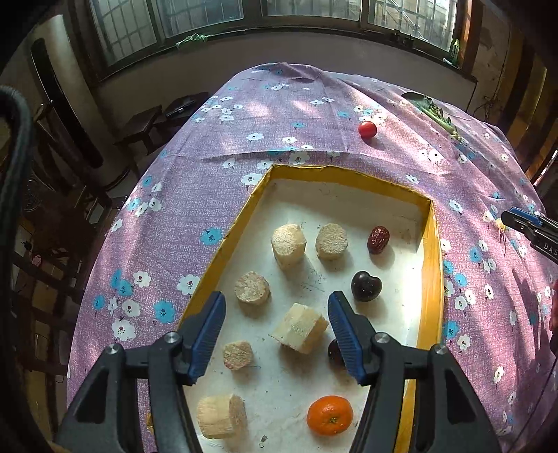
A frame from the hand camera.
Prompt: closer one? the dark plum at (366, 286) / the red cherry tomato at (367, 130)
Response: The dark plum.

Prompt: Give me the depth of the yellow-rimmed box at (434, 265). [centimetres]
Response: ~15.2 centimetres.

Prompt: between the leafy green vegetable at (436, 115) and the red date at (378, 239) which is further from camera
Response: The leafy green vegetable.

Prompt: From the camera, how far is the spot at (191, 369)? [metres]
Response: ~0.063 metres.

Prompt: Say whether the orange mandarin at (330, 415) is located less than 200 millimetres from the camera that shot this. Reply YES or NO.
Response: YES.

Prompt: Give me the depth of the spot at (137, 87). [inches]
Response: ~38.6 inches.

